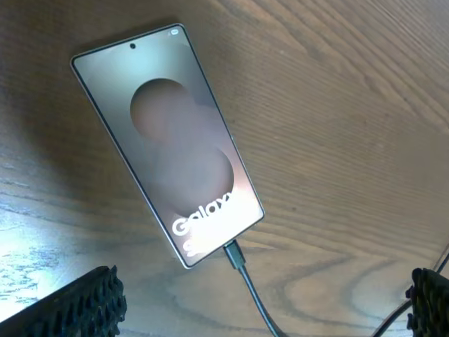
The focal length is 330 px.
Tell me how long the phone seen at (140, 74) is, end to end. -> ~16.1 centimeters.
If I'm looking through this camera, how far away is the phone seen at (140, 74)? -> ~21.6 centimeters.
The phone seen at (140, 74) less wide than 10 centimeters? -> Yes.
